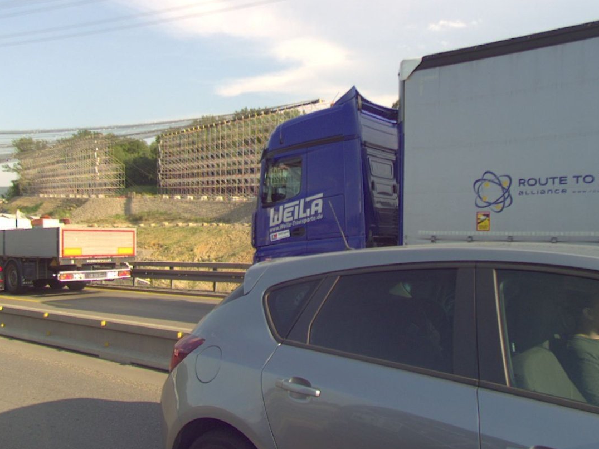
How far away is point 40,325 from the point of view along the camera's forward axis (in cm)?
803

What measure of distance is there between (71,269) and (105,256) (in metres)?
2.58

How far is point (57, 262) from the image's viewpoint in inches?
617

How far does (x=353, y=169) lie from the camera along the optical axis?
29.0 feet

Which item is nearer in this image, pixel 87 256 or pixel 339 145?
pixel 339 145

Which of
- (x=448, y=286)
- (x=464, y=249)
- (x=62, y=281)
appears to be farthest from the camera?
(x=62, y=281)

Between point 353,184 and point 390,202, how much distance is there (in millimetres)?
1391

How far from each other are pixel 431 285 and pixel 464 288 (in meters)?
0.12

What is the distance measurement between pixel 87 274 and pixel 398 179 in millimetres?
10384

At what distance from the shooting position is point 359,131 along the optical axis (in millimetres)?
8756

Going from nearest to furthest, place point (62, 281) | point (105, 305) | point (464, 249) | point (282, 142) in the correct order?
1. point (464, 249)
2. point (282, 142)
3. point (105, 305)
4. point (62, 281)

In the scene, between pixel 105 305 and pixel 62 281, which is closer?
pixel 105 305

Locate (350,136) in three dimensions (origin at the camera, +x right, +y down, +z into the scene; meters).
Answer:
(0.80, -1.34, 8.89)

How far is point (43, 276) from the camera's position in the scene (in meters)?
16.0

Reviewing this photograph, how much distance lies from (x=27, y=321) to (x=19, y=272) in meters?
8.94

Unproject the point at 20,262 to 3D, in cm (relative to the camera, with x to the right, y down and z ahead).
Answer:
(-862, 112, 1656)

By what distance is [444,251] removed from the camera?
264 centimetres

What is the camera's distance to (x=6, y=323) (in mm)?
8659

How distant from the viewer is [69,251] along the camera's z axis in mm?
14977

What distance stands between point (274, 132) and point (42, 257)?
8.97 metres

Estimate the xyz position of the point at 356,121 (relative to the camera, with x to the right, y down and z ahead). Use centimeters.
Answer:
(89, -157, 884)

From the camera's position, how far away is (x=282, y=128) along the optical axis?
387 inches

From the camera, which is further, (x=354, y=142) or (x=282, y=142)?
(x=282, y=142)
